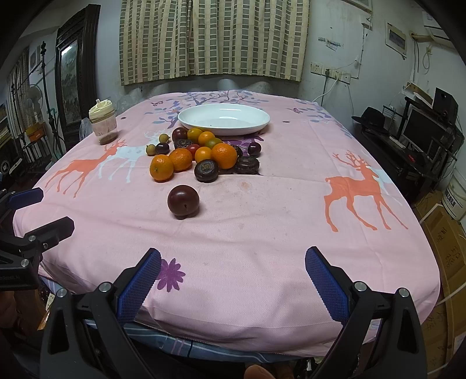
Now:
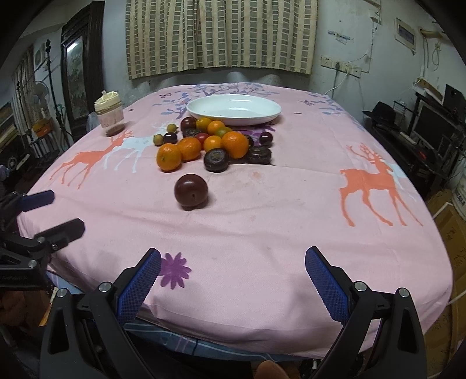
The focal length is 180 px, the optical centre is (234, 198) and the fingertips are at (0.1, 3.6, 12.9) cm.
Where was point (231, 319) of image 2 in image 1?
[223, 319]
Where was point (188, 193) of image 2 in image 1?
[180, 203]
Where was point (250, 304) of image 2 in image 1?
[240, 305]
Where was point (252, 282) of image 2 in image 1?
[242, 284]
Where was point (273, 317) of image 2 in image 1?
[261, 316]
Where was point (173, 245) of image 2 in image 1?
[168, 252]
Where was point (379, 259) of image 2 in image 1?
[362, 262]
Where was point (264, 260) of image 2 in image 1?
[252, 265]
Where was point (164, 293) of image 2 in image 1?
[161, 295]
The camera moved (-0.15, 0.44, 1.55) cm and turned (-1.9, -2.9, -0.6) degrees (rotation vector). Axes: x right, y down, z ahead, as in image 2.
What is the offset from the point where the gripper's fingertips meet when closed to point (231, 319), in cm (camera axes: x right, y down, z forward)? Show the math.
Same point in image 1: (223, 319)
Lens distortion: too large to triangulate
Depth by eye ≈ 11.9 cm
Right of the camera ≈ -0.2 cm
Down from the camera ≈ 9.6 cm
Offset = (right, down, depth) - fingertips = (-0.2, 9.6, 11.9) - (0.1, 3.6, 12.9) = (-0.3, 6.0, -1.0) cm
Between the fingers? no
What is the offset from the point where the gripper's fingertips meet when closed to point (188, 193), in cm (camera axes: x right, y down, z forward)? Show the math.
Same point in image 1: (180, 203)
Lens distortion: small
Corrected for the turn = (180, 203) rotated by (1.9, 2.9, 0.6) degrees = (190, 196)
Parallax in y = 196 - 193 = 3 px, too small to triangulate
Depth by eye ≈ 19.8 cm
Right of the camera = (x - centre x) × depth / focal length = (188 - 234) × 19.8 / 180 = -5.1 cm
Down from the camera = (y - centre y) × depth / focal length = (193 - 198) × 19.8 / 180 = -0.6 cm
Offset = (right, down, depth) - fingertips = (-5.1, -0.6, 19.8) - (0.1, 3.6, 12.9) = (-5.2, -4.2, 6.9) cm
Between the fingers? no
